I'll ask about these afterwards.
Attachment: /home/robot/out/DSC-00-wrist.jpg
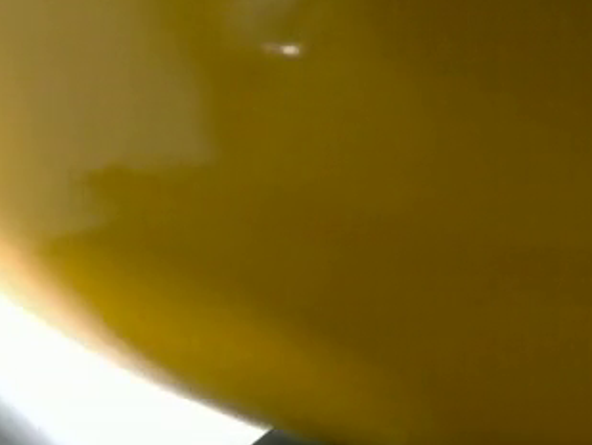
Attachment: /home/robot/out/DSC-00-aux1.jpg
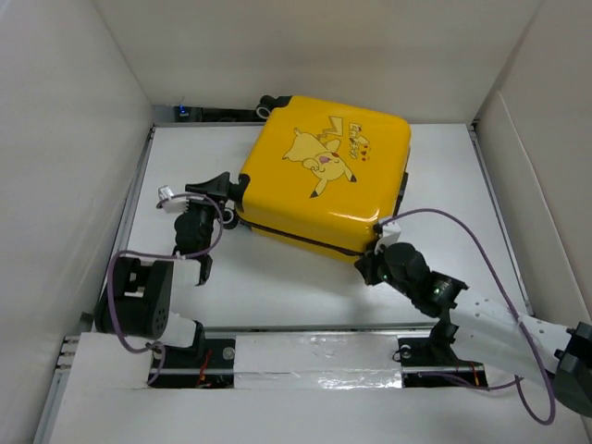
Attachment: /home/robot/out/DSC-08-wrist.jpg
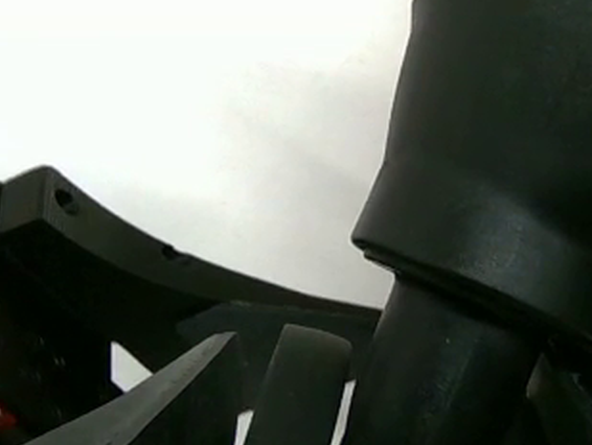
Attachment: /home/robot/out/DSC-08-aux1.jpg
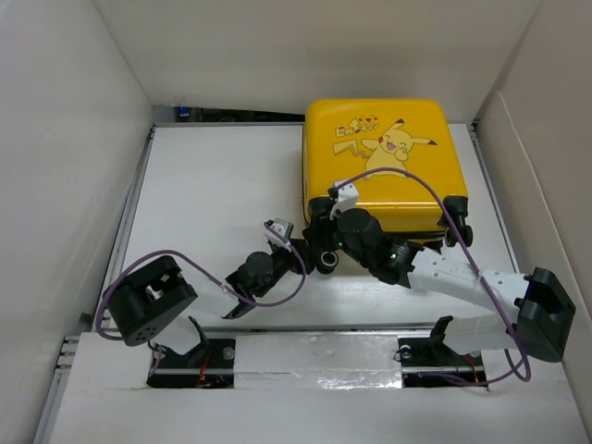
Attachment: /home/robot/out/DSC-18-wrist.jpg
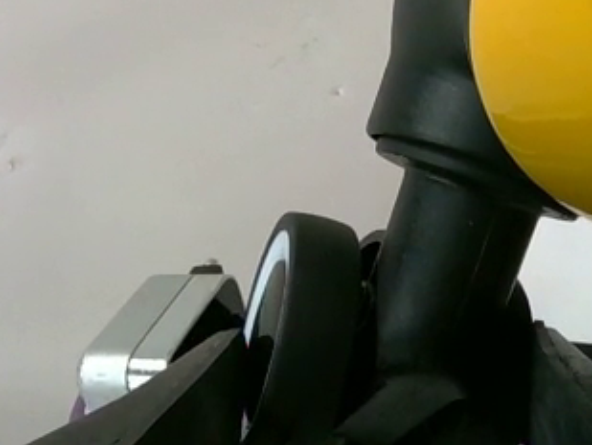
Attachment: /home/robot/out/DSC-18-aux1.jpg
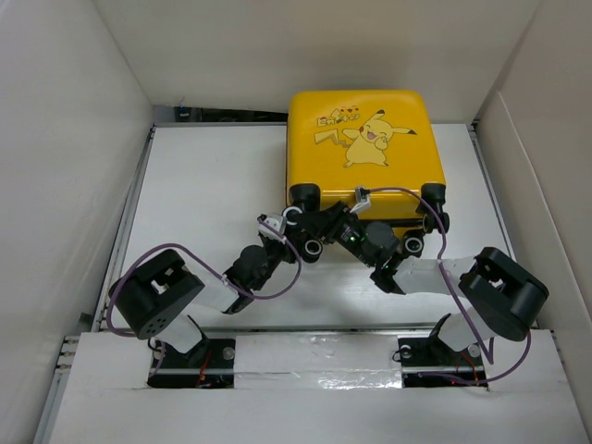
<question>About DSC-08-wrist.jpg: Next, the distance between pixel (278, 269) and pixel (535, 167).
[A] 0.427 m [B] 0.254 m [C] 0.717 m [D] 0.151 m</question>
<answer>B</answer>
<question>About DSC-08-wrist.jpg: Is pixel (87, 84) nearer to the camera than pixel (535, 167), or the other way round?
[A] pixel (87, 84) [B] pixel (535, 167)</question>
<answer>B</answer>
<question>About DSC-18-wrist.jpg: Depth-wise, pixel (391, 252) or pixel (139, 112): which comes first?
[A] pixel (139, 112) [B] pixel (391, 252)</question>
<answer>B</answer>
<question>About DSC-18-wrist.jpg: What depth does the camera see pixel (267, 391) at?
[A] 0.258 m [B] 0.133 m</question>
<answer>B</answer>
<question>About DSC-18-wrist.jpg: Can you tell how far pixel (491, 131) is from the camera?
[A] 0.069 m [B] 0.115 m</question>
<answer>B</answer>
